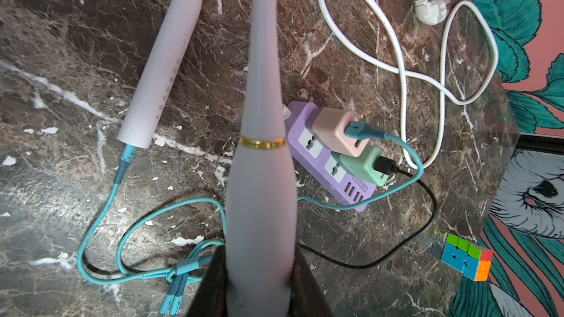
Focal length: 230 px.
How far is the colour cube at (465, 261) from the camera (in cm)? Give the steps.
Actual size ~ 5.3 cm
Edges: (461, 271), (472, 244)
Apparent size = sqrt((472 - 461)**2 + (271 - 244)**2) = 29 px
Depth = focal length * actual size / apparent size = 230 * 5.3 / 29 = 42.0 cm
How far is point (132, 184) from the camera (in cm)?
20.0
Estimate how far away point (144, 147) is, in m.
0.183
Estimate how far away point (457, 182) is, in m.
0.474
